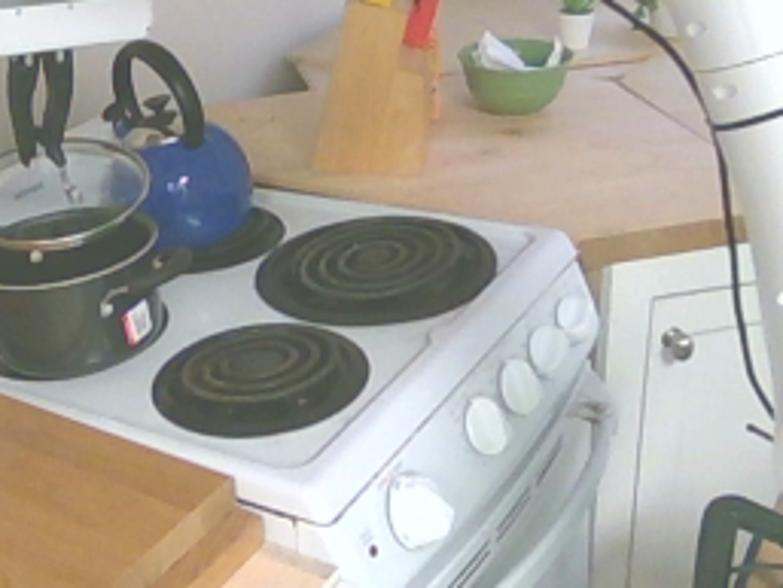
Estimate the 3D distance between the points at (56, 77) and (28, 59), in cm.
2.9
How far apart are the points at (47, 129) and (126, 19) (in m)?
0.12
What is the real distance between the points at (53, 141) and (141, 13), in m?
0.13
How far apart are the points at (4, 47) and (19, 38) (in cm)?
1.5
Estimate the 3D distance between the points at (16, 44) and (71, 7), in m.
0.06
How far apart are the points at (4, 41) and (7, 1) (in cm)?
3.2
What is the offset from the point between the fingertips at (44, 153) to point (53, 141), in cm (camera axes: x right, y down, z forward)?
1.0, -1.0, -1.1
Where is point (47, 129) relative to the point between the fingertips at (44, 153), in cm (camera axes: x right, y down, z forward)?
0.5, -2.0, -1.1
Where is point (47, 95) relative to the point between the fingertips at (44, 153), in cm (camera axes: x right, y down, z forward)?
0.7, -4.7, -2.7
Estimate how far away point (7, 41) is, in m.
0.99
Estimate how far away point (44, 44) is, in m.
1.00
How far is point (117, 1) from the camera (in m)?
1.02
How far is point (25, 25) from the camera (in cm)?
99.2
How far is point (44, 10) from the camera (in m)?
0.99
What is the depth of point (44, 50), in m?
1.02
